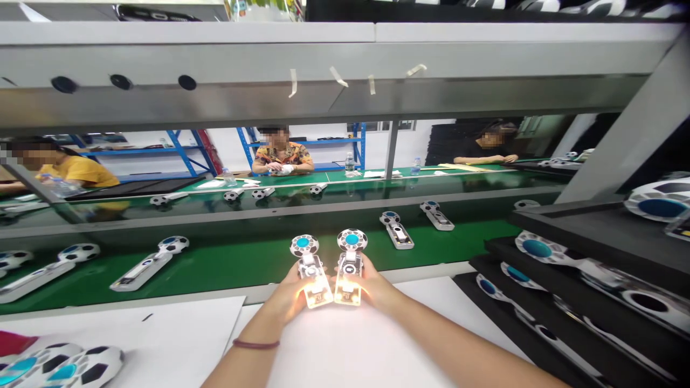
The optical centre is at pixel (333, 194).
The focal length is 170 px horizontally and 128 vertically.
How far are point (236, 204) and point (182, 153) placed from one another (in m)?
3.186

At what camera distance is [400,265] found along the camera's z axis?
0.421 m

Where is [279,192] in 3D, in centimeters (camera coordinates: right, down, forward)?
(-37.5, -2.1, 117.1)

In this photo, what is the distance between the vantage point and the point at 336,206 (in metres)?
0.779

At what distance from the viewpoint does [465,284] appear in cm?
33.2

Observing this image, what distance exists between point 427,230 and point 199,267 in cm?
69.9

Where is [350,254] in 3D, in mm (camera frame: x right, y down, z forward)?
(36, 165, 353)

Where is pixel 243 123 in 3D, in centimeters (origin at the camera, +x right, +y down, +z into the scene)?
(-70.9, -73.9, 132.5)

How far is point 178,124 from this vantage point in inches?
63.48

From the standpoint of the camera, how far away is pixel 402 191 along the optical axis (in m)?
1.350

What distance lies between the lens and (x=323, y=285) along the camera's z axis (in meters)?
0.316

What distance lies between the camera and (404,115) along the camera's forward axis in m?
0.957

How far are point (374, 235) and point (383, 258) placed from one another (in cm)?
13.7

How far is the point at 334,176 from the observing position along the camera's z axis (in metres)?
1.304

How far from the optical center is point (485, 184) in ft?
6.254
